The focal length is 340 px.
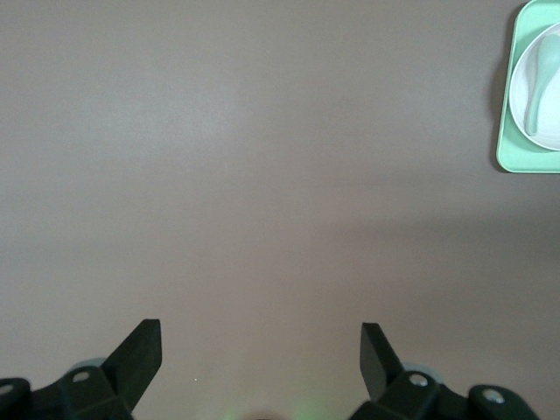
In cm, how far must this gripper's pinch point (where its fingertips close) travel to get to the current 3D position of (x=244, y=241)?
45.5

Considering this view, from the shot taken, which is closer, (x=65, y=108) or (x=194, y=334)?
(x=65, y=108)

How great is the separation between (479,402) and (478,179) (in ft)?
1.881

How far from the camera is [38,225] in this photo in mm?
620

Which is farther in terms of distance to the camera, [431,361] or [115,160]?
[431,361]

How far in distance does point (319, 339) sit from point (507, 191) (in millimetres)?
429

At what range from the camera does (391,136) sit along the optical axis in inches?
22.52

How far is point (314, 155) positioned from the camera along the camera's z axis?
582 mm

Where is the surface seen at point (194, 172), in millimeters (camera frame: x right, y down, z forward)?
(-154, -72, 593)

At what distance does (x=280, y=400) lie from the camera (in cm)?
67.8

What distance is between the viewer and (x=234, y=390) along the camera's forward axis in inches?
26.68

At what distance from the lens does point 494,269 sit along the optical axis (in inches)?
24.10

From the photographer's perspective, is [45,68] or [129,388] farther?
[45,68]

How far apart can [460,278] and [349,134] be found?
33.4 cm

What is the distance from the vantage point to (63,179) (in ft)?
1.975

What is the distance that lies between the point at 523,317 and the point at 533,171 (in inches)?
10.70

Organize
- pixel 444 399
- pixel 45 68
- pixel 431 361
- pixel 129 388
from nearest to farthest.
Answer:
pixel 444 399
pixel 129 388
pixel 45 68
pixel 431 361

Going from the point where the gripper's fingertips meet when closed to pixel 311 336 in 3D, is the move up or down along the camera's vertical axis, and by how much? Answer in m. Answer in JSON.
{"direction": "down", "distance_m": 0.173}

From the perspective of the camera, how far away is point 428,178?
1.915ft

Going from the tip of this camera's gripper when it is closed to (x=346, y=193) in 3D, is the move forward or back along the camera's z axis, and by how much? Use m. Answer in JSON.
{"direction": "forward", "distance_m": 0.429}

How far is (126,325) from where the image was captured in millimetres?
656

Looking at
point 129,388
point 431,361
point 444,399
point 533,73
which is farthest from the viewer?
point 431,361

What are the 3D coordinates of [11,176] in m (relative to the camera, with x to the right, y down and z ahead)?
(-0.486, -0.067, 0.603)

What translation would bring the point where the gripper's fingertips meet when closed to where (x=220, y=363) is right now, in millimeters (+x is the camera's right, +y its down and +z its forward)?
(-113, 233, 502)

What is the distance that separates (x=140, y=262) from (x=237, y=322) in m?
0.214

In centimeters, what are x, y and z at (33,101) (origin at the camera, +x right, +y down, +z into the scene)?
(-42.7, -19.3, 57.6)

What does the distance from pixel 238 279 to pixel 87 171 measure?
13.03 inches
